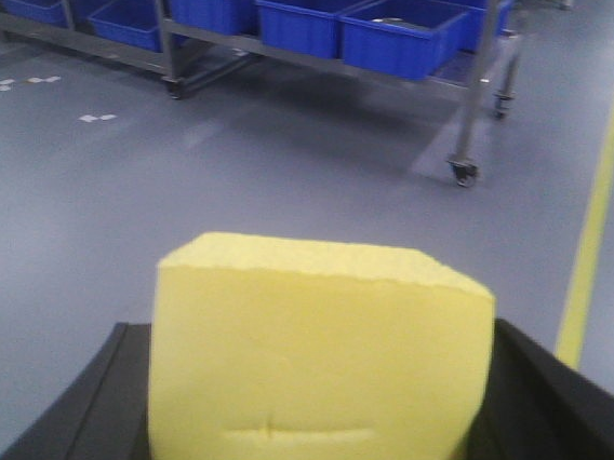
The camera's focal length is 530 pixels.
Q: Give a pixel on a yellow foam block, and its distance along the optical axis in metres.
A: 316,361, 0.09 metres
